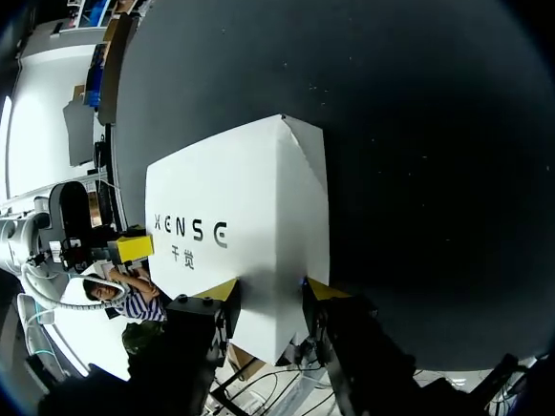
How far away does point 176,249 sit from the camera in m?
0.158

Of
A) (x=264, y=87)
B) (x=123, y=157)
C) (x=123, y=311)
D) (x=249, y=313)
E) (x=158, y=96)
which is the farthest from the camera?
(x=123, y=311)

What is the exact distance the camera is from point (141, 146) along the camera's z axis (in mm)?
315

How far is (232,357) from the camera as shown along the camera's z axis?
106.2 centimetres

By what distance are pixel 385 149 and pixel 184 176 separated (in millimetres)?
138

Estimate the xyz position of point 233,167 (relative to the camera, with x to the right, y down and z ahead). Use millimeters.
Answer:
(-24, -22, 108)

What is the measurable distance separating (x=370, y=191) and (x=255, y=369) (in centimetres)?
161.1

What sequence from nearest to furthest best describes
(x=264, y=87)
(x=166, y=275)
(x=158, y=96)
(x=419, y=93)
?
(x=419, y=93), (x=264, y=87), (x=166, y=275), (x=158, y=96)

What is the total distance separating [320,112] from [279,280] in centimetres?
10.0

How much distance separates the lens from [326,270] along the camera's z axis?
0.403ft

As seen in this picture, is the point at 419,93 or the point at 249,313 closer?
the point at 419,93

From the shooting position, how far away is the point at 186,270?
149 millimetres

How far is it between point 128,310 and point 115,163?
100.5 cm

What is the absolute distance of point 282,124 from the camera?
0.091 meters

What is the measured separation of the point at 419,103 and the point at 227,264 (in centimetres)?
14.4

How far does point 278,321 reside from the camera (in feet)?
0.319

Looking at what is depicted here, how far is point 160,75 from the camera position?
0.235 meters

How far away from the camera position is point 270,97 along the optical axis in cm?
13.0

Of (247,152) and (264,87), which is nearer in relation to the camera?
(247,152)

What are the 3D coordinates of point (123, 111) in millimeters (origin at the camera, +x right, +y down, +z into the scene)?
(-453, -290, 413)

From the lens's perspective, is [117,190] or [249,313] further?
[117,190]

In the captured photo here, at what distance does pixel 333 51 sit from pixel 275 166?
88mm

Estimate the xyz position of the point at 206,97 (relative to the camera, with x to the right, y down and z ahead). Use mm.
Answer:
(-71, -111, 172)
